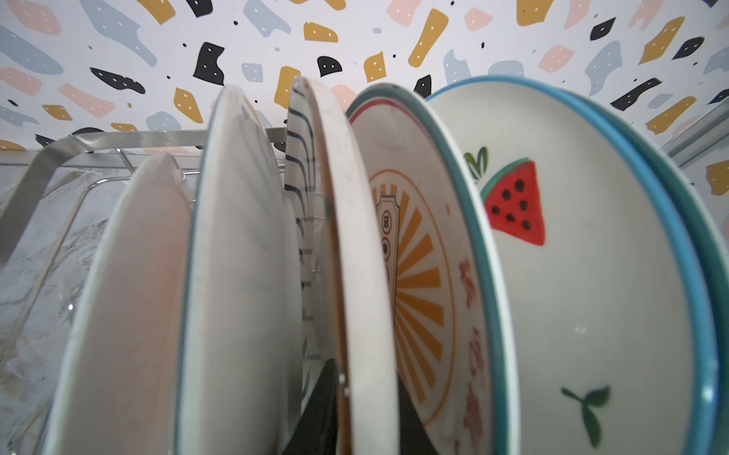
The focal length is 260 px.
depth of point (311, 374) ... 15.5 cm
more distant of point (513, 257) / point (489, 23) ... point (489, 23)
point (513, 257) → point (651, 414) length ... 5.6 cm
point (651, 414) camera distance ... 6.7 cm
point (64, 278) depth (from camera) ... 23.7 cm
